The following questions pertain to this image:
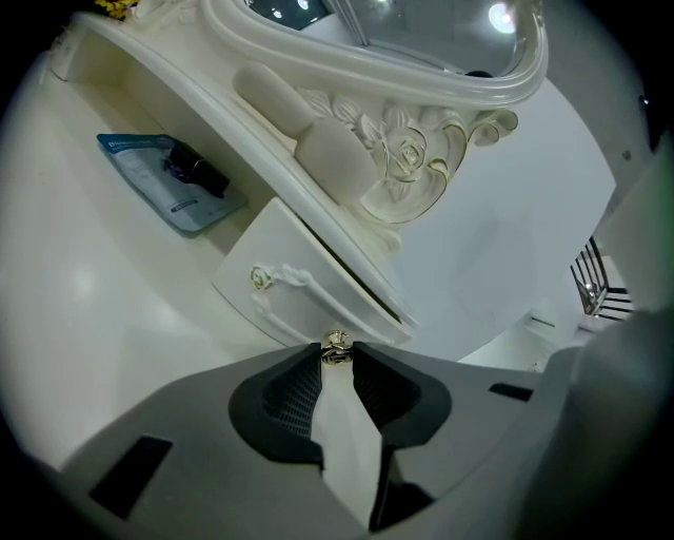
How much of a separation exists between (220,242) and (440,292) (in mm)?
514

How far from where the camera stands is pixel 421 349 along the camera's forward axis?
1.397 ft

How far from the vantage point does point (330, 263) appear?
0.310 ft

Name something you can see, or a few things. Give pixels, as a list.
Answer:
- small knob [338,341]

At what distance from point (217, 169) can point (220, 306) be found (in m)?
0.155

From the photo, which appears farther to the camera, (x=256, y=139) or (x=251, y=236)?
(x=251, y=236)

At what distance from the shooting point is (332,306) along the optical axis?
0.102 metres

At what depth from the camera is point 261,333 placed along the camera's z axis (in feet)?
0.373

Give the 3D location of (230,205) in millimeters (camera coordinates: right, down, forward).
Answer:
(-120, -71, 153)

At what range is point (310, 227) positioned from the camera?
0.251 feet

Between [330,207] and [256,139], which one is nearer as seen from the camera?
[256,139]

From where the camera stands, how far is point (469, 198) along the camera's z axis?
387mm

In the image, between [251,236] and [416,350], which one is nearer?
[251,236]

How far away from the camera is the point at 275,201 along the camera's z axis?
3.27 inches

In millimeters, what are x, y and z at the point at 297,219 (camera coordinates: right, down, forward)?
(-23, -28, 88)

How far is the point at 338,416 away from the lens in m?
0.110

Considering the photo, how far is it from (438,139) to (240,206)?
267mm

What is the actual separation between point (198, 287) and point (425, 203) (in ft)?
0.876
